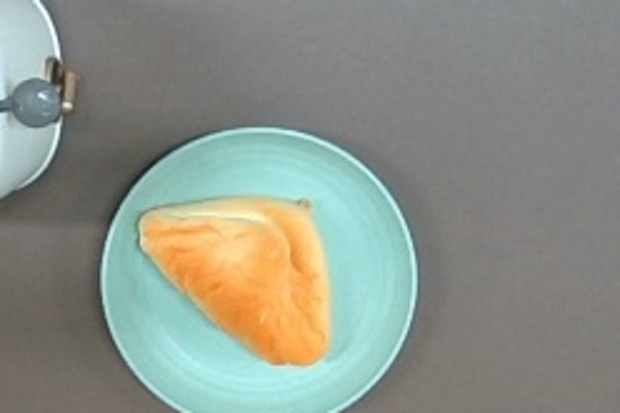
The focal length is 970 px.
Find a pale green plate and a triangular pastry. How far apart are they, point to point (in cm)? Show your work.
Pale green plate: at (181, 354), depth ~ 63.3 cm
Triangular pastry: at (246, 259), depth ~ 58.3 cm
Difference in the image plane ~ 7.9 cm
Depth difference = 63.3 - 58.3 = 5.0 cm
Distance = sqrt(difference in the image plane**2 + depth difference**2) = sqrt(7.9**2 + 5.0**2) = 9.3 cm
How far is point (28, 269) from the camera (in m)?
0.634
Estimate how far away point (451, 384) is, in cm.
64.8
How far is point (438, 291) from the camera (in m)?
0.636
